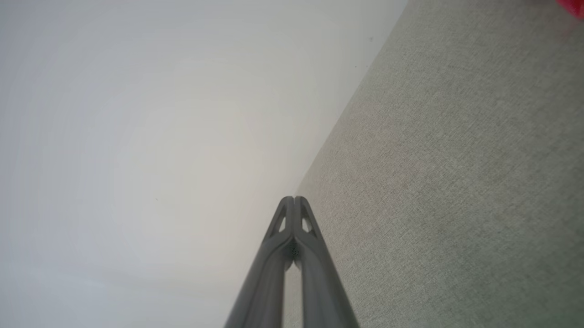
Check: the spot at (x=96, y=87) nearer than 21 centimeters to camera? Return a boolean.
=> False
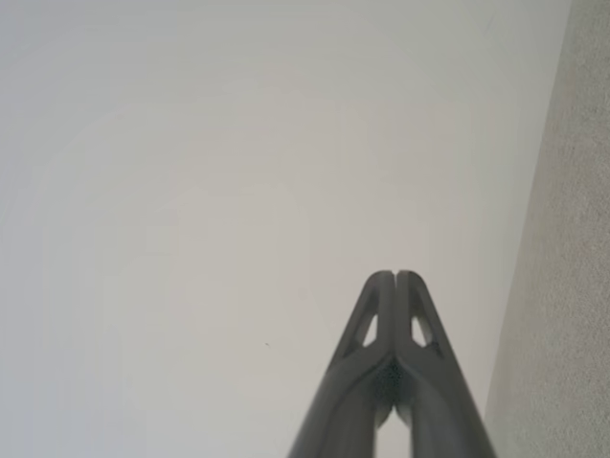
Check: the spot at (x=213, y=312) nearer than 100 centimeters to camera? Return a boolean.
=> True
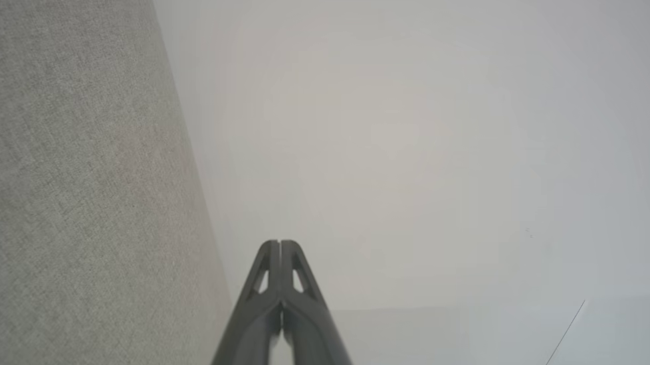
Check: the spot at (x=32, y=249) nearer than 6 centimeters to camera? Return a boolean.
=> False
